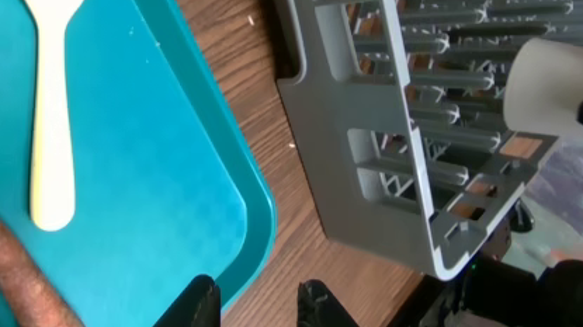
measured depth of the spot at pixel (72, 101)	23 centimetres.
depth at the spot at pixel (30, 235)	23 centimetres.
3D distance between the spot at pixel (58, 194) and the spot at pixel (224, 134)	11 centimetres.
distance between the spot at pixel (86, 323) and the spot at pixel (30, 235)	7 centimetres.
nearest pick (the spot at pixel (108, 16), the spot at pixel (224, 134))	The spot at pixel (108, 16).
